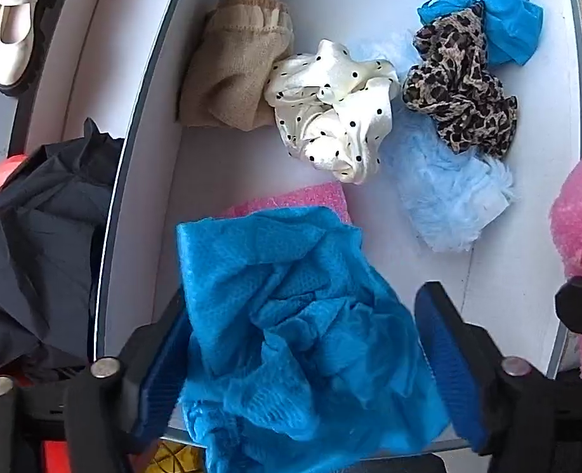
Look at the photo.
Roughly how far is the surface at (241, 258) from the surface at (160, 237) in the actual scene?
142 millimetres
Where in the image do you see the leopard scrunchie, and how far from the camera (in mm)? Answer "N/A" if you can't see it.
(458, 87), 180 millimetres
please estimate depth for the beige sock
Answer "N/A" if you can't see it.
167 millimetres
Camera-to-surface at (336, 290) range?
97 millimetres
